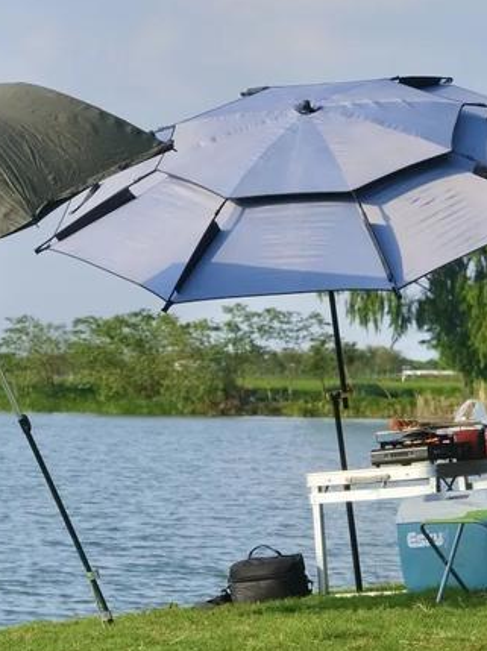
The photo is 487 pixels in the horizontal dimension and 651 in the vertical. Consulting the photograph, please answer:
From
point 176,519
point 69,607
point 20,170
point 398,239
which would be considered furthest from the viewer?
point 176,519

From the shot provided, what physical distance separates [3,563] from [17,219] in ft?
56.9

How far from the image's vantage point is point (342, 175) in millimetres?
16155

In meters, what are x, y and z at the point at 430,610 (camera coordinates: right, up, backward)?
(0.76, -1.15, -14.65)

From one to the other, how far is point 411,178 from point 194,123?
1.66 meters

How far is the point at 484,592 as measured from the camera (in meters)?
15.8

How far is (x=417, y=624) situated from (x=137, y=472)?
41581 mm

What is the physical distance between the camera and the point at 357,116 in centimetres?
1689

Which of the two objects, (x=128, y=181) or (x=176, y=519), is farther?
(x=176, y=519)

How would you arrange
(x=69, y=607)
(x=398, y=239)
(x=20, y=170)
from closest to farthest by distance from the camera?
(x=20, y=170) < (x=398, y=239) < (x=69, y=607)

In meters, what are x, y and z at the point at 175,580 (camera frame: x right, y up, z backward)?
(-0.49, -1.82, -25.86)

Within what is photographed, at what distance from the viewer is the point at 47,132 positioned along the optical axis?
542 inches

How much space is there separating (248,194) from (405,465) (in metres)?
1.43

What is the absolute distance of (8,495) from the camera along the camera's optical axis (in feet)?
161

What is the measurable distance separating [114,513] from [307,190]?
23.5m

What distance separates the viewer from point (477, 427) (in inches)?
682

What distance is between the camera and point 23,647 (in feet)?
46.7

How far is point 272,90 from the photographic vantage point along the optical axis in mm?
18163

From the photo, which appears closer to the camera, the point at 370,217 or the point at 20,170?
the point at 20,170

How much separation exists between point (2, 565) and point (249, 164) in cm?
1374

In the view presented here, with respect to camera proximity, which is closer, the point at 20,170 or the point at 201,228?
the point at 20,170

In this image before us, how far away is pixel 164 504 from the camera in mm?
41601

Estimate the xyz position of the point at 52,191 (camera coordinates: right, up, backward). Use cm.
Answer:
(-70, 49, -1325)
